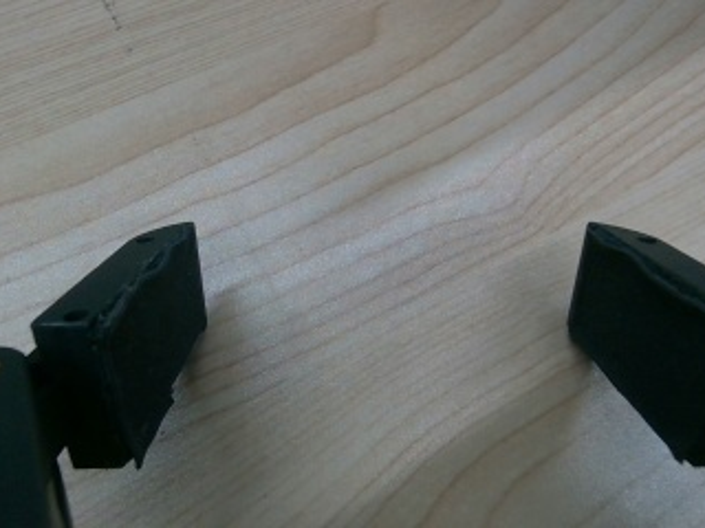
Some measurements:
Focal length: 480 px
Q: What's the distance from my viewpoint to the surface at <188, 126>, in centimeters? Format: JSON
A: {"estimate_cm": 12.0}
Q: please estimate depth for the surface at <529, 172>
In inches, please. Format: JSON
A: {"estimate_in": 4.6}
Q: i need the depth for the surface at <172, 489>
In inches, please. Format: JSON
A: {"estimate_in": 3.4}
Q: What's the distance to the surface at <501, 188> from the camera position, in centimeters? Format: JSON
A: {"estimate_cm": 11.5}
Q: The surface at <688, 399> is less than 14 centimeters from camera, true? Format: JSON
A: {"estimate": true}
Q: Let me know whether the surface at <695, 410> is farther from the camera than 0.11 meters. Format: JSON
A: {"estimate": false}
